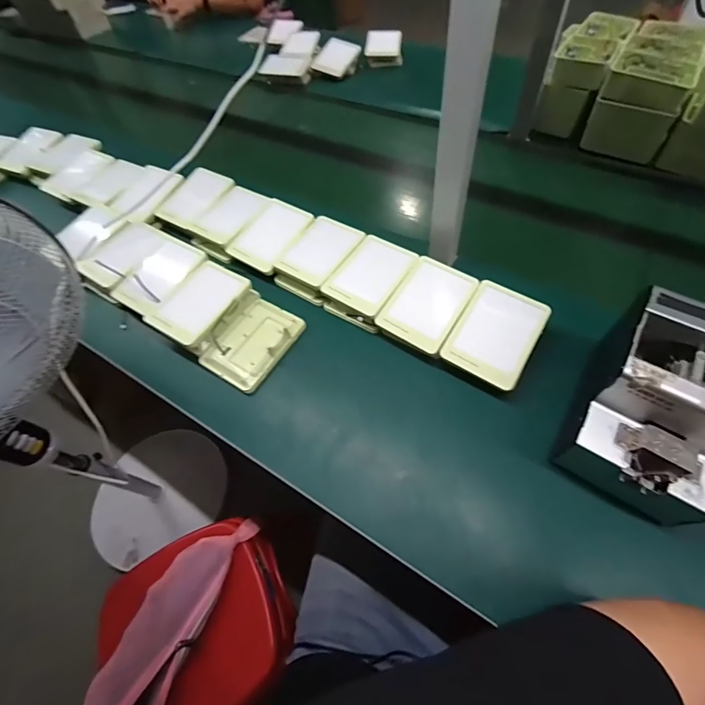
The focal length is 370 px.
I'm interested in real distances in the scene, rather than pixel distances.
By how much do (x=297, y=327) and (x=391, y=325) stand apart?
0.14 metres

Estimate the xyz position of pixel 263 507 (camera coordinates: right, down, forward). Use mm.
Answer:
(-178, 307, 786)

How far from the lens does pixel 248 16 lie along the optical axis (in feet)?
4.41

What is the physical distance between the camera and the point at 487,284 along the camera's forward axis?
513 mm

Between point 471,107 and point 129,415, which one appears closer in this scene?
point 471,107

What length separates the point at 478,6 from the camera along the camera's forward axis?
1.065 ft

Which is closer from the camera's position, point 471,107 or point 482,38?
point 482,38

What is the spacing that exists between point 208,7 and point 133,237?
125.6cm

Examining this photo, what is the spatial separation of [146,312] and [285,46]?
989mm

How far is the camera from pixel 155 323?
552 millimetres

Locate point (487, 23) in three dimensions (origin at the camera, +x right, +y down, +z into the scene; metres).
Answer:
(0.134, -0.327, 0.336)

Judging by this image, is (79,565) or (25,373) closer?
(25,373)

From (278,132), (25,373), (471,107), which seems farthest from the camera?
(278,132)

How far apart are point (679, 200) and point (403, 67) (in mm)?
794

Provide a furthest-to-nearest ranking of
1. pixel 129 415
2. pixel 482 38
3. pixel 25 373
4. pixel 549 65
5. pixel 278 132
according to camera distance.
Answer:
pixel 129 415 > pixel 278 132 > pixel 549 65 > pixel 25 373 > pixel 482 38

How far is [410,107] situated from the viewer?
878mm

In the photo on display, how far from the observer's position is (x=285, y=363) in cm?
55.2

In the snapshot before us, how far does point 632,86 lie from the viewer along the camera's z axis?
615 millimetres

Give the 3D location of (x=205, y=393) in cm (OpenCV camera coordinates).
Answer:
(-20.0, 5.3, 52.3)

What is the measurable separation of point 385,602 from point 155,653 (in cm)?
34.7

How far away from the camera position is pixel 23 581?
2.489ft

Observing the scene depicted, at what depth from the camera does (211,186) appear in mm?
685

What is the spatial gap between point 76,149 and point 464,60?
88.1cm
